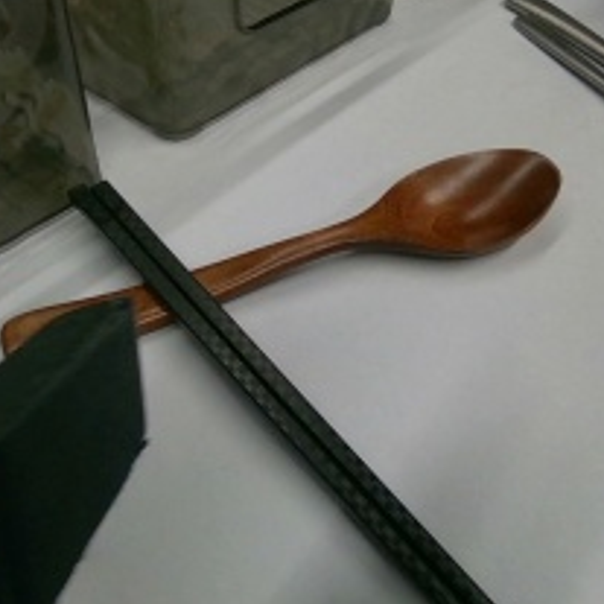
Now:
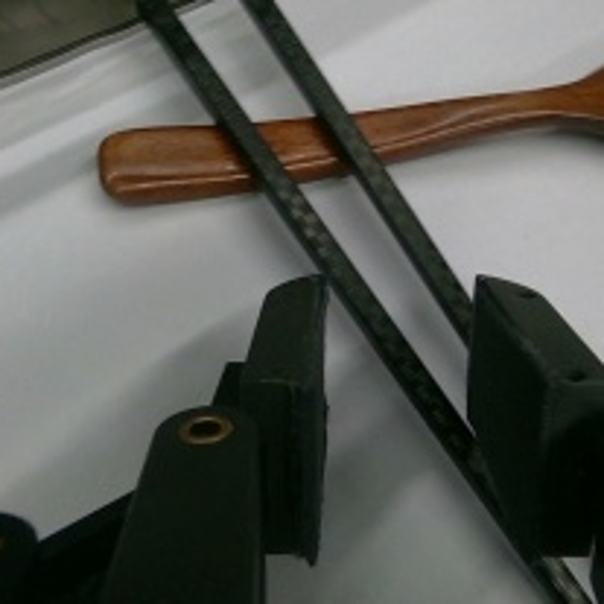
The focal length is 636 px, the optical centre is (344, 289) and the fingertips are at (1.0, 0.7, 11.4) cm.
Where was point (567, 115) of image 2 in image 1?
[354, 241]
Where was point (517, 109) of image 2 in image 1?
[316, 244]
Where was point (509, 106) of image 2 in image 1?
[309, 243]
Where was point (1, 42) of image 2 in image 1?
out of view
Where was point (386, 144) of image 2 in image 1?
[220, 288]
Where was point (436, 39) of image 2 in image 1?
[256, 203]
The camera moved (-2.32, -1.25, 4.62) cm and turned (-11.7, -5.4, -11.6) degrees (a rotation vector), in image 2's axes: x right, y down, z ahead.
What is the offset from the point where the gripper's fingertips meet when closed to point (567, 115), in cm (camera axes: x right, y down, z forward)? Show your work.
In image 1: (354, 241)
Lens distortion: small
Without the rotation = (354, 241) rotated by (11.7, 5.4, 11.6) degrees = (439, 116)
Disparity in x = 439 - 567 = -128 px
Pixels from centre = 439 - 344 = 95 px
Depth = (focal length * move right - pixels from centre * move ahead) / disparity = (636 * (-2.32) - 95 * 4.62) / (-128) = (-1475.52 - 438.9) / (-128) = -1914.42 / (-128) = 15.0 cm
Right of the camera = (x - centre x) * depth / focal length = (567 - 344) * 15.0 / 636 = 5.3 cm
Down from the camera = (y - centre y) * depth / focal length = (115 - 289) * 15.0 / 636 = -4.1 cm
Offset = (right, down, depth) - fingertips = (5.3, -4.1, 15.0) - (1.0, 0.7, 11.4) = (4.3, -4.8, 3.6) cm
Between the fingers? no
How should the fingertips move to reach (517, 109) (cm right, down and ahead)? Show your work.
In image 1: (316, 244)
Lens distortion: small
Without the rotation = (316, 244) rotated by (11.7, 5.4, 11.6) degrees = (399, 112)
Disparity in x = 399 - 517 = -118 px
Pixels from centre = 399 - 344 = 55 px
Depth = (focal length * move right - pixels from centre * move ahead) / disparity = (636 * (-2.32) - 55 * 4.62) / (-118) = (-1475.52 - 254.1) / (-118) = -1729.62 / (-118) = 14.7 cm
Right of the camera = (x - centre x) * depth / focal length = (517 - 344) * 14.7 / 636 = 4.0 cm
Down from the camera = (y - centre y) * depth / focal length = (109 - 289) * 14.7 / 636 = -4.2 cm
Offset = (right, down, depth) - fingertips = (4.0, -4.2, 14.7) - (1.0, 0.7, 11.4) = (3.0, -4.9, 3.3) cm
Between the fingers? no
